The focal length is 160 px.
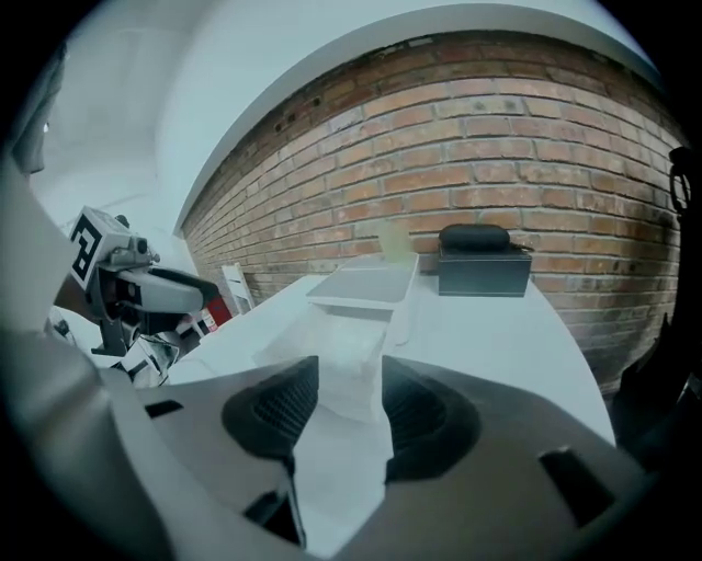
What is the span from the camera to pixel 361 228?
1.689ft

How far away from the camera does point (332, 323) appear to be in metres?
0.318

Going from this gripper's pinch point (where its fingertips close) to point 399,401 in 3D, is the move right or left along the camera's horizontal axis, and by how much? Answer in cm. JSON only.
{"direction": "right", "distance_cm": 3.4}

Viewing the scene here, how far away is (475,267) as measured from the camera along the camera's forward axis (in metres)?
0.297

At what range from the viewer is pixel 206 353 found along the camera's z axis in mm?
319

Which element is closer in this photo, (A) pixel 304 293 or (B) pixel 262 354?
(B) pixel 262 354

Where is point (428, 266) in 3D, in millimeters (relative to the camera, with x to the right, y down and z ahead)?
(231, -35, 465)

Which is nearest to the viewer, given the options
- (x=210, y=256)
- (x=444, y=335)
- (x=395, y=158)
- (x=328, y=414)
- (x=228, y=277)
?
(x=328, y=414)

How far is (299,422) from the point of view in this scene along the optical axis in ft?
0.233

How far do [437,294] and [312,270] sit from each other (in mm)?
501

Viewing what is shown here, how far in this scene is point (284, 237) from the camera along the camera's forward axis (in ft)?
2.277

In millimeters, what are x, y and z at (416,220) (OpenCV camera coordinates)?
(182, -160, 428)

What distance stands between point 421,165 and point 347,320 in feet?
1.381

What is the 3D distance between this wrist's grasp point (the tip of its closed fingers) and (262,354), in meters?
0.168

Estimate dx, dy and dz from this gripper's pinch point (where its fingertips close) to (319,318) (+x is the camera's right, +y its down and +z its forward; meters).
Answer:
(-0.055, 0.027, 0.217)

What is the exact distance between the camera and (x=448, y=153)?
31.7 centimetres

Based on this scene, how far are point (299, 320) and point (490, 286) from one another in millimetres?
398

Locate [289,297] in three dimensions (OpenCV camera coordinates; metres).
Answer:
(-0.210, 0.065, 0.541)

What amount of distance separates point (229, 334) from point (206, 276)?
1868 mm

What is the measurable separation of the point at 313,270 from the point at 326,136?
1.648 feet

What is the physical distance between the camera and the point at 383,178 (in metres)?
0.418

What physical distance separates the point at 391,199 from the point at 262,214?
60.0 cm

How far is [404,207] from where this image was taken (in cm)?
42.9

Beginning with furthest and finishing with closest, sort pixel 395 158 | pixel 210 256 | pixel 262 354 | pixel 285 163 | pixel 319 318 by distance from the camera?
pixel 210 256 > pixel 285 163 > pixel 395 158 > pixel 319 318 > pixel 262 354

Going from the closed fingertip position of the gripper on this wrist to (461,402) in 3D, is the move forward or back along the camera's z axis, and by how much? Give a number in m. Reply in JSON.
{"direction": "back", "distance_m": 0.062}

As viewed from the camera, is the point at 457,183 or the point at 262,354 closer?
the point at 262,354
